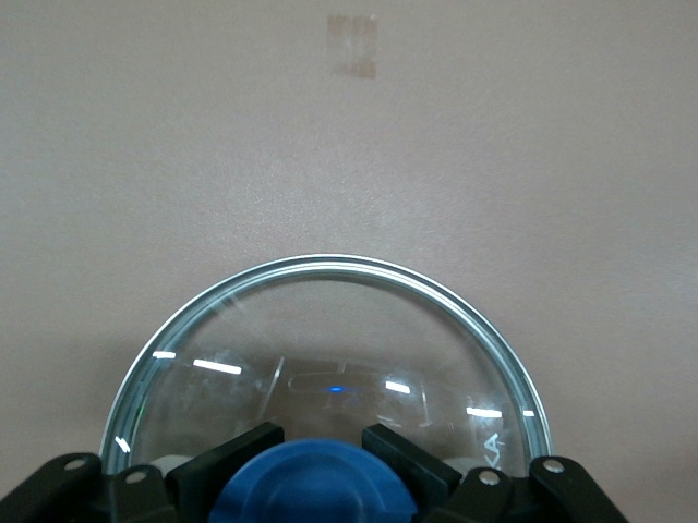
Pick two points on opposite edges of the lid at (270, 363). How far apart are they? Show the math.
Physical span ≈ 16.0 cm
Endpoints: (135, 363), (522, 365)
Span in the image = √((522 - 135)² + (365 - 363)²) = 387 px
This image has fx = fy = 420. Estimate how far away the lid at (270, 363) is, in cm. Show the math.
Distance = focal length · physical span / span in the image = 420 · 16.0 / 387 = 17.4 cm
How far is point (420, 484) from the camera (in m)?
0.110
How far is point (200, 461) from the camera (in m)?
0.114
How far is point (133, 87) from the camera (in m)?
0.180
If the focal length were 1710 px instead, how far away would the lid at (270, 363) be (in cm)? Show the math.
Distance = focal length · physical span / span in the image = 1710 · 16.0 / 387 = 70.7 cm
